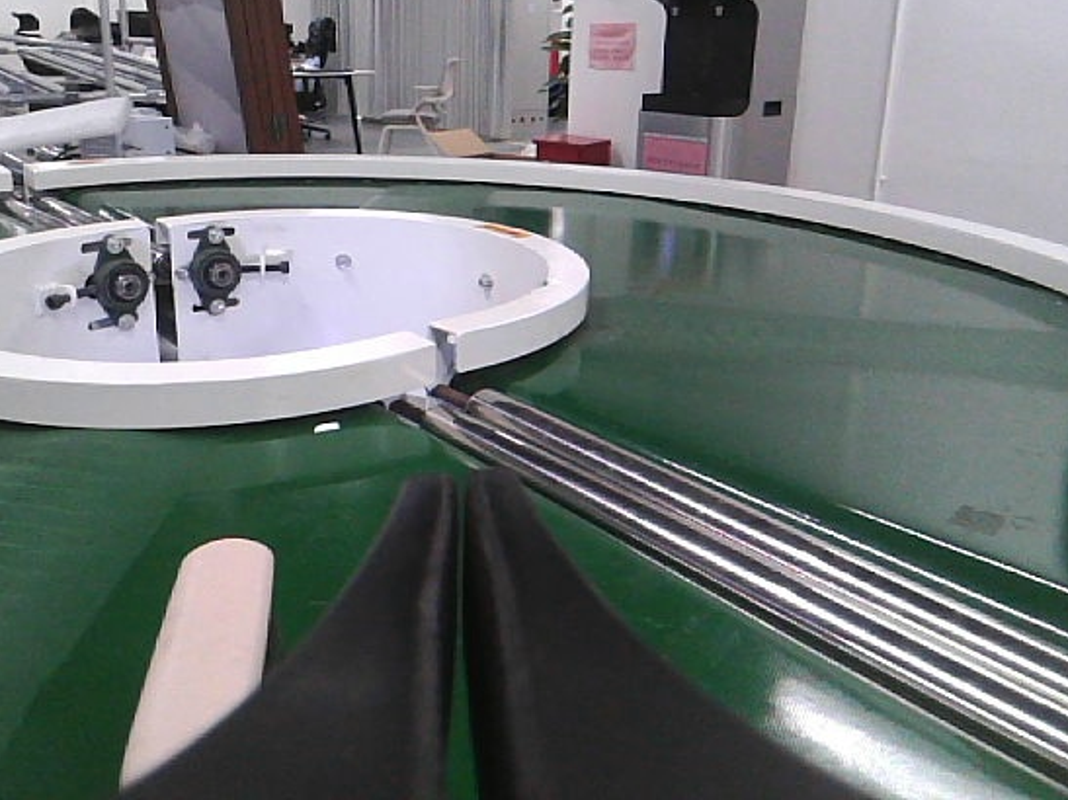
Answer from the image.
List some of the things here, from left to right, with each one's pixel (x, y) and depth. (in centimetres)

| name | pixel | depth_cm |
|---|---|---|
| black plastic part | [118, 281] | 105.2 |
| black plastic part | [213, 270] | 113.0 |

